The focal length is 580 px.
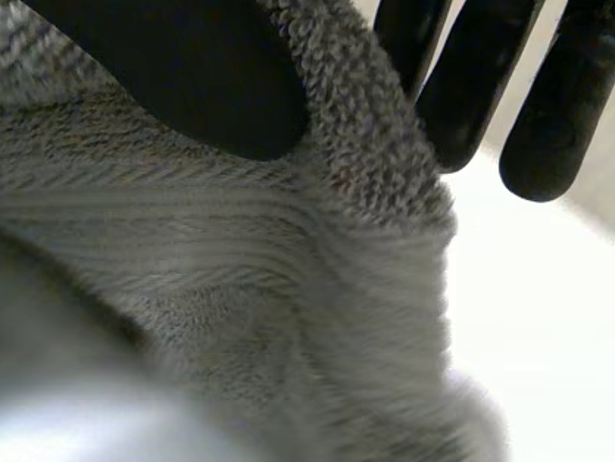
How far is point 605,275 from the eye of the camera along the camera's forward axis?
1.585 ft

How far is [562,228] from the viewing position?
0.522m

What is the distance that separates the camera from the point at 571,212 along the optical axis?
1.809 feet

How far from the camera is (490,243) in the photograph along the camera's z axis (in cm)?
45.6

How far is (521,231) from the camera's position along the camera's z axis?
1.607 ft

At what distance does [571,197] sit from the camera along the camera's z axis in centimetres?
56.1

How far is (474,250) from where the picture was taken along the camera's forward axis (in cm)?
43.8

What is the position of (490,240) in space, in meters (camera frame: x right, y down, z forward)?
(0.147, 0.008, 0.457)

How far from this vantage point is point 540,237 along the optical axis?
496 millimetres

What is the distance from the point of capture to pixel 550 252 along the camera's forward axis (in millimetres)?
481
